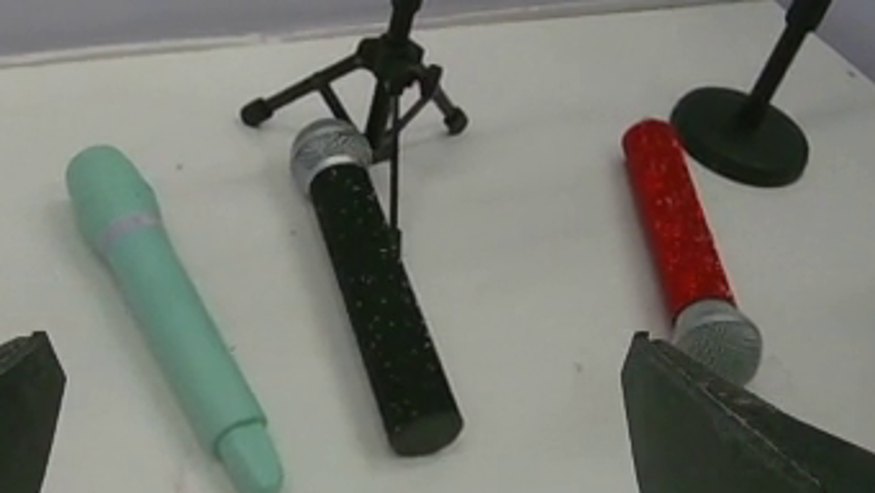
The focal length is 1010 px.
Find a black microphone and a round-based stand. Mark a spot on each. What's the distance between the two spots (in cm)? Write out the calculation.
Black microphone: pixel (332, 157), depth: about 61.2 cm
Round-based stand: pixel (771, 152), depth: about 76.1 cm
Gap in the image plane: about 32.6 cm
Depth gap = 76.1 - 61.2 = 14.9 cm
Distance = sqrt(gap in the image plane^2 + depth gap^2) = sqrt(32.6^2 + 14.9^2) = 35.8 cm
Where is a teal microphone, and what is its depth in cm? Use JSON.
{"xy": [114, 204], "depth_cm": 55.0}
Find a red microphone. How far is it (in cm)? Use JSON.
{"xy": [714, 332], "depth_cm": 56.1}
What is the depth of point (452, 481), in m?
0.511
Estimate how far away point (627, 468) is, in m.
0.538
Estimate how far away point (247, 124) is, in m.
0.686
